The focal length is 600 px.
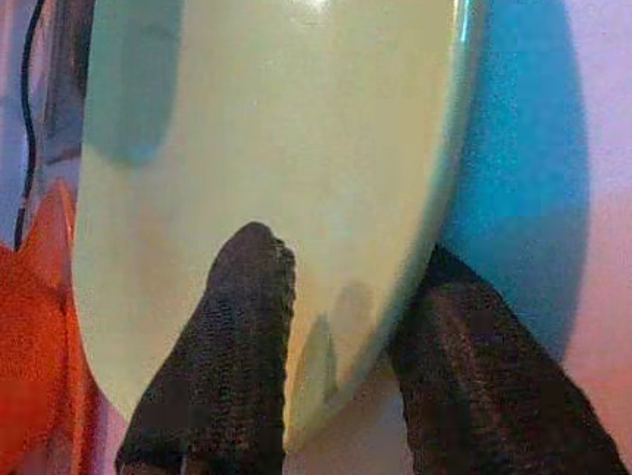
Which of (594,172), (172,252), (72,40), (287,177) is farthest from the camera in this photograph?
(72,40)

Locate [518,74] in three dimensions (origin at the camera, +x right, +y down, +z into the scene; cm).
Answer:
(3.2, -2.6, 9.5)

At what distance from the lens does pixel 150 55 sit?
0.718ft

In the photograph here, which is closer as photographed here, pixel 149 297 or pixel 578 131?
pixel 578 131

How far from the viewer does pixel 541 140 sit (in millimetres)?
92

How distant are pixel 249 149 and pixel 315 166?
3.2cm

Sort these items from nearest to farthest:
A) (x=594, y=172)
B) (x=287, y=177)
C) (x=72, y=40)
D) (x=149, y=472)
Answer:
(x=149, y=472) → (x=594, y=172) → (x=287, y=177) → (x=72, y=40)

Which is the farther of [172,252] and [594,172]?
[172,252]

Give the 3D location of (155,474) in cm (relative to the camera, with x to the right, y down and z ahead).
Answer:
(-1.7, 2.4, 6.1)

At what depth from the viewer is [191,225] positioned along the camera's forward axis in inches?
7.15

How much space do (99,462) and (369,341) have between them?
23.9cm

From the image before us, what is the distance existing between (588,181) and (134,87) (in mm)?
186

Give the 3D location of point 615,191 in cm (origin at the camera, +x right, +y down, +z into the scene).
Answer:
(4.1, -0.6, 8.4)

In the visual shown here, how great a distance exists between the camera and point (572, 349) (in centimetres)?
8.7

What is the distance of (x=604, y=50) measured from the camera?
3.39 inches

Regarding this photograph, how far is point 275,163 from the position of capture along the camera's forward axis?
14.6 cm

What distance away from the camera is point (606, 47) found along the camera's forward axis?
0.282 ft

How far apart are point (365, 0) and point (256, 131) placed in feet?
0.160

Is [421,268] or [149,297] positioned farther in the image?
[149,297]

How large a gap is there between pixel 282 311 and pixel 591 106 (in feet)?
0.175

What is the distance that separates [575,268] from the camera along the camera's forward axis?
8.8 cm

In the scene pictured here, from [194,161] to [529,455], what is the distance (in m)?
0.144

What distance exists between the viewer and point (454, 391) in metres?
0.069
